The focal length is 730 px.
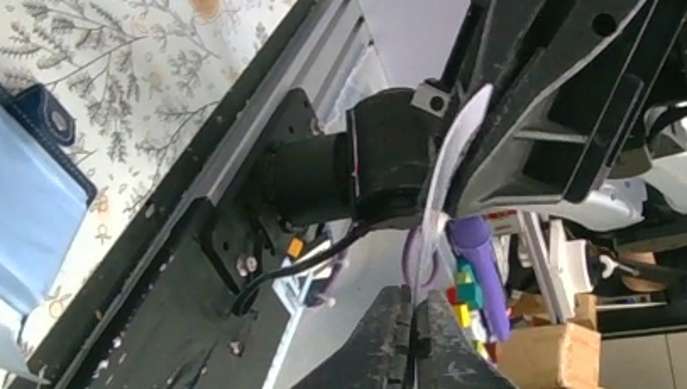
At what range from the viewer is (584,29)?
221 millimetres

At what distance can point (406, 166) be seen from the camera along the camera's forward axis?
1.490 feet

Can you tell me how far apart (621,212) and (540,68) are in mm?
386

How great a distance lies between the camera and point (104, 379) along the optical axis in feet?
1.23

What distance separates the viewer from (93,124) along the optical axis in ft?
1.32

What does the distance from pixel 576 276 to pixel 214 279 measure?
1.18 meters

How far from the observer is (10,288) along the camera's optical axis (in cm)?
32.3

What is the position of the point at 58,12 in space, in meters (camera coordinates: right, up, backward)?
(-0.146, 0.094, -0.396)

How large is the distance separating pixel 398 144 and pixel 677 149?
16.8 cm

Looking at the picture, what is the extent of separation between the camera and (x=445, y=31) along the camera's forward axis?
0.79 m

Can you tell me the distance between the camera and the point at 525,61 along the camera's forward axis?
223 millimetres

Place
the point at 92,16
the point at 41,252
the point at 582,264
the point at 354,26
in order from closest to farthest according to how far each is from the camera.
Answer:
the point at 41,252, the point at 92,16, the point at 354,26, the point at 582,264

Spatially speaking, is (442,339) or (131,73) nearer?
(442,339)

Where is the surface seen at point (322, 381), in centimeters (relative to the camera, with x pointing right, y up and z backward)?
(-0.2, -2.4, -9.3)

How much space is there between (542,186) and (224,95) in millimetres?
321

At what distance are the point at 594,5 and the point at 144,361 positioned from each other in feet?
0.98

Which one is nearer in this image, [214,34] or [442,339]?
[442,339]

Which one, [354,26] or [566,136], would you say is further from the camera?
[354,26]

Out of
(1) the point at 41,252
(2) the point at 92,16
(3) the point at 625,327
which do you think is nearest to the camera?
(1) the point at 41,252

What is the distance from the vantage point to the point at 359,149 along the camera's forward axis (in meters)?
0.48

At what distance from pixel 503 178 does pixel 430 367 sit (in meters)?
0.15

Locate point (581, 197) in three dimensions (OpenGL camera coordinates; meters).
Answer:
(0.087, -0.001, -0.259)

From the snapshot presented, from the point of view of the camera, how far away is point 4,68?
0.36 metres
